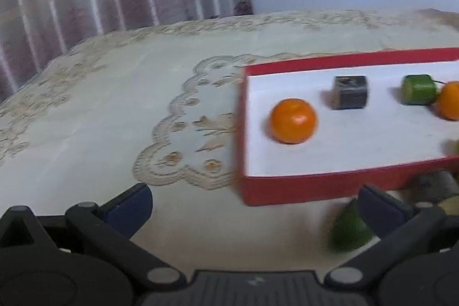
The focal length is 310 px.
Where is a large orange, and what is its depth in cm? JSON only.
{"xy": [293, 119], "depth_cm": 27.4}
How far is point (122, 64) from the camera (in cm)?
51.6
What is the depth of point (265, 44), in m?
0.509
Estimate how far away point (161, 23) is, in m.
0.994
